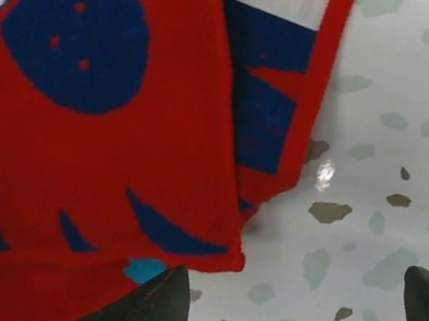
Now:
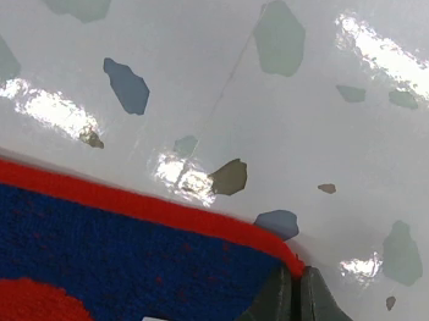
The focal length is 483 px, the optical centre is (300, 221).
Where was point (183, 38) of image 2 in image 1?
out of view
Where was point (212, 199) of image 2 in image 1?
out of view
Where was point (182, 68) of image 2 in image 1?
out of view
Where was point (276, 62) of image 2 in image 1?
out of view
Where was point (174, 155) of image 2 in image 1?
out of view
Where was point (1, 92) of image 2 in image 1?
out of view
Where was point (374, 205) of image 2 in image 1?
out of view
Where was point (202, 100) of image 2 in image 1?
out of view
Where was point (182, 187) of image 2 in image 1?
out of view
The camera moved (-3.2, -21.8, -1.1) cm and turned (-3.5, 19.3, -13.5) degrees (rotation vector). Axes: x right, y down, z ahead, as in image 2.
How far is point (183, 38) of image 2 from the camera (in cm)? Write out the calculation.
Same point in image 1: out of view, so can't triangulate
Estimated depth ≈ 12.4 cm
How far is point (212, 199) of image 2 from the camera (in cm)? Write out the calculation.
Same point in image 1: out of view, so can't triangulate
Estimated depth ≈ 14.1 cm
